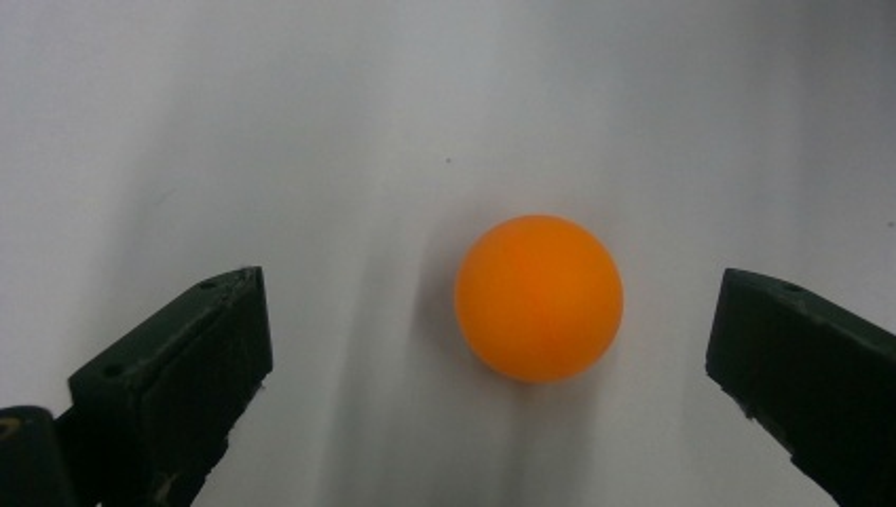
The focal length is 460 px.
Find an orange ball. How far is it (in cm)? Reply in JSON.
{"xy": [539, 284], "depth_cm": 9.3}
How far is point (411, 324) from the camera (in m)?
0.129
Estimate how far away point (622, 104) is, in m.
0.142
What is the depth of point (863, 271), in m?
0.133
